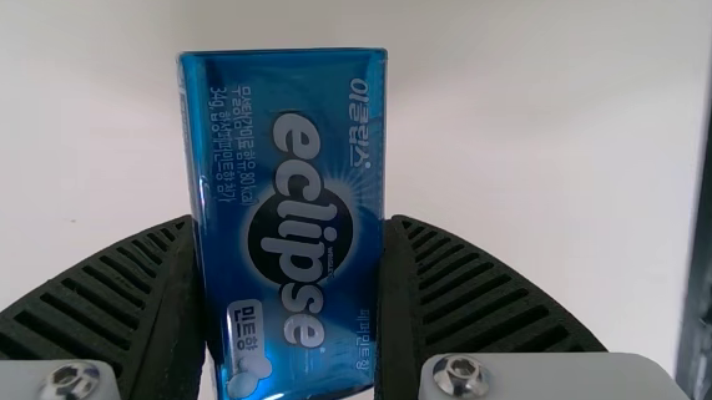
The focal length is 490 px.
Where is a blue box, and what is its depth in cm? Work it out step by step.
Location: (286, 123)
Opposite edges: (198, 235), (382, 230)
Size in the image = sqrt((382 - 198)^2 + (235 - 230)^2) = 184 px
Real size ≈ 3.6 cm
Depth = focal length * real size / size in the image = 490 * 3.6 / 184 = 9.6 cm
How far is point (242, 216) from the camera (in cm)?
9.3
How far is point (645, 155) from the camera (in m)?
0.179
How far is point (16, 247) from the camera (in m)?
0.214
